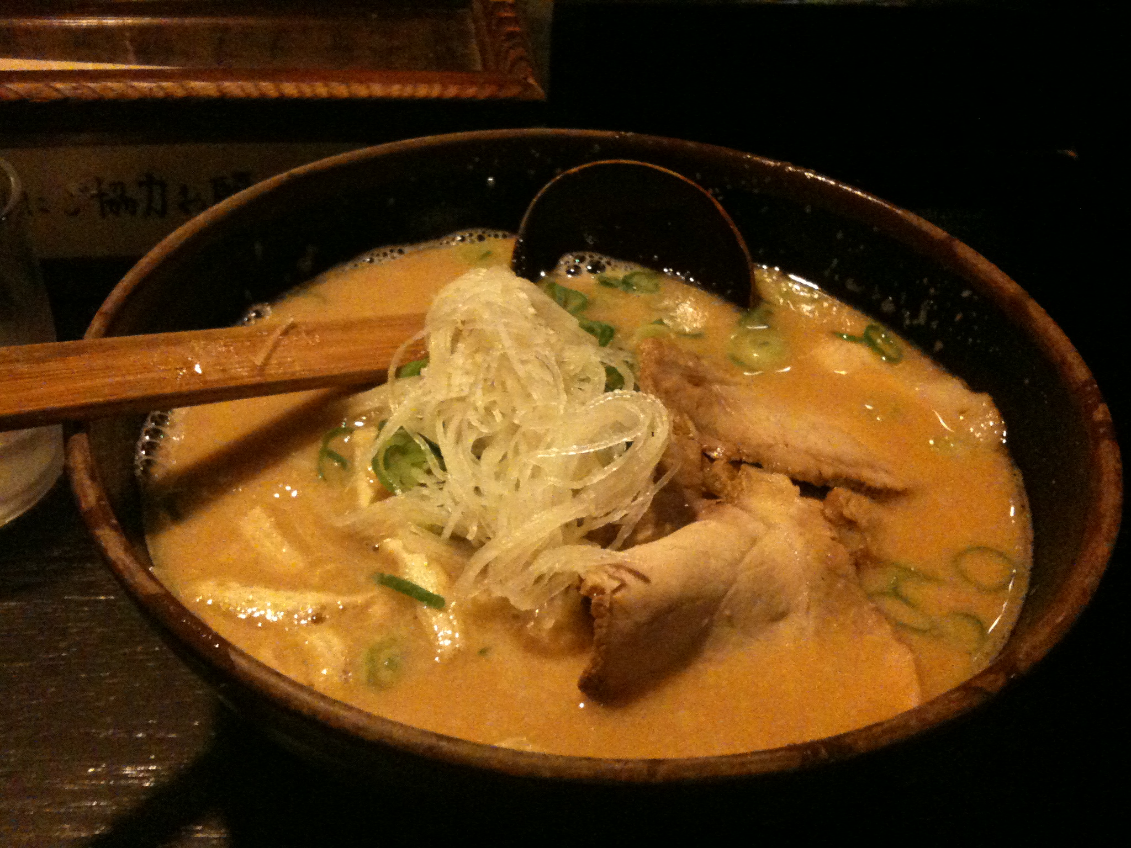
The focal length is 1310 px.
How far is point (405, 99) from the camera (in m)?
0.313
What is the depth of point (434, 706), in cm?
22.5
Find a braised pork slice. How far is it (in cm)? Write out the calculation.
Position in the image: (724, 584)
Endpoints: (595, 625), (843, 547)
Size in the image = √((843 − 595)² + (625 − 547)²) = 260 px
Actual size ≈ 4.7 cm
Depth = focal length × actual size / size in the image = 1310 × 4.7 / 260 = 23.7 cm
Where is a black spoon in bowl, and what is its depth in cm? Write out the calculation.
Position in the image: (634, 227)
Endpoints: (528, 207), (748, 250)
Size in the image = √((748 − 528)² + (250 − 207)²) = 224 px
Actual size ≈ 5.5 cm
Depth = focal length × actual size / size in the image = 1310 × 5.5 / 224 = 32.2 cm
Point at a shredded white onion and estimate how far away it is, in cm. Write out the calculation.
Position in the image: (521, 436)
Endpoints: (483, 270), (558, 589)
Size in the image = √((558 − 483)² + (589 − 270)²) = 328 px
Actual size ≈ 6.3 cm
Depth = focal length × actual size / size in the image = 1310 × 6.3 / 328 = 25.2 cm
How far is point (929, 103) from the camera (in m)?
0.378
